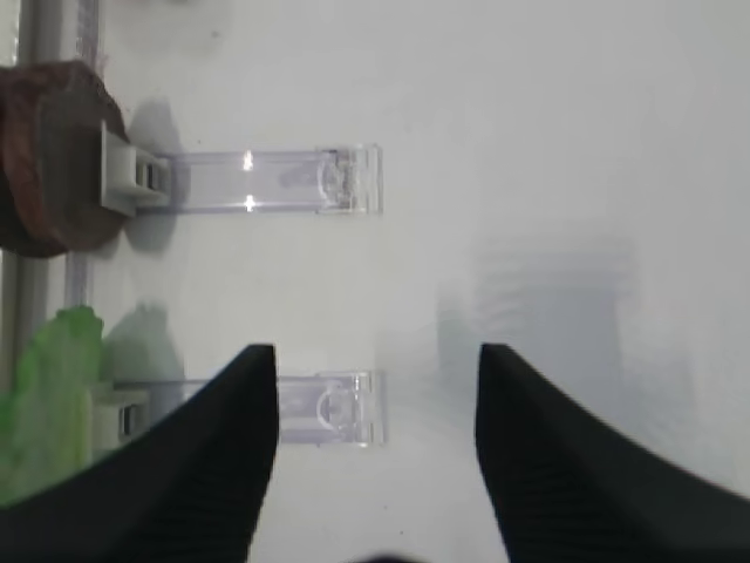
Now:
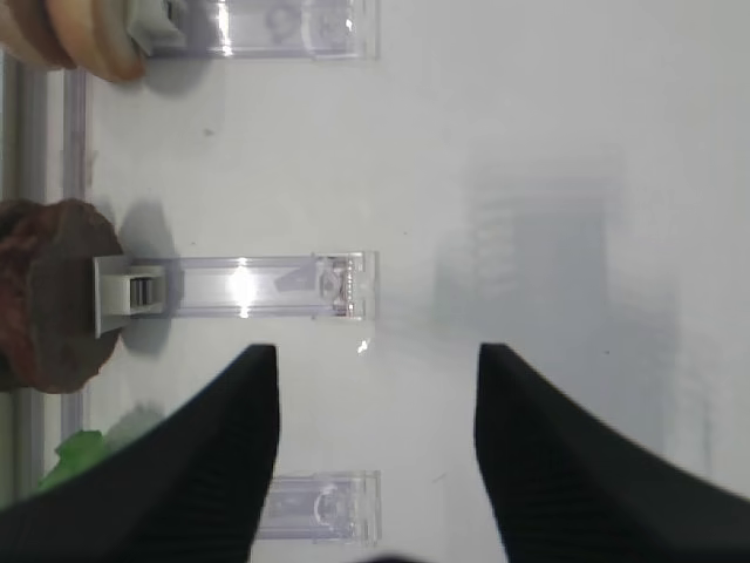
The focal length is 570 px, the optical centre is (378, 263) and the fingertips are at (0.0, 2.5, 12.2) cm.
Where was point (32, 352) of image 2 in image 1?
[37, 186]
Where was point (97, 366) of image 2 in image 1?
[102, 240]
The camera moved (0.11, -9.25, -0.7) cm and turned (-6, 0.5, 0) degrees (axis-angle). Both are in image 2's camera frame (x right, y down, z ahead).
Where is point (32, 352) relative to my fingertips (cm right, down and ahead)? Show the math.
Same point in image 1: (37, 186)
Lens distortion: small
Without the rotation = (37, 186) rotated by (6, -0.5, 0) degrees = (23, 124)
Parallax in y = 124 - 352 = -228 px
Pixels from centre = 124 - 263 = -139 px
Depth = (focal length * move down - pixels from centre * move ahead) / parallax = (570 * (-9.25) - (-139) * (-0.7)) / (-228) = (-5272.5 - 97.3) / (-228) = -5369.8 / (-228) = 23.6 cm
Right of the camera ≈ -14.2 cm
Down from the camera ≈ 3.6 cm
Offset = (right, down, depth) - fingertips = (-14.2, 3.6, 23.6) - (0.0, 2.5, 12.2) = (-14.2, 1.1, 11.4) cm
Is that point where the fingertips would close? no
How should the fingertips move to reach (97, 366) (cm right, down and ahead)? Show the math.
Same point in image 1: (102, 240)
Lens distortion: small
Without the rotation = (102, 240) rotated by (6, -0.5, 0) degrees = (93, 180)
Parallax in y = 180 - 366 = -186 px
Pixels from centre = 180 - 263 = -83 px
Depth = (focal length * move down - pixels from centre * move ahead) / parallax = (570 * (-9.25) - (-83) * (-0.7)) / (-186) = (-5272.5 - 58.1) / (-186) = -5330.6 / (-186) = 28.7 cm
Right of the camera ≈ -14.0 cm
Down from the camera ≈ 5.1 cm
Offset = (right, down, depth) - fingertips = (-14.0, 5.1, 28.7) - (0.0, 2.5, 12.2) = (-14.0, 2.6, 16.5) cm
Is that point where the fingertips would close? no
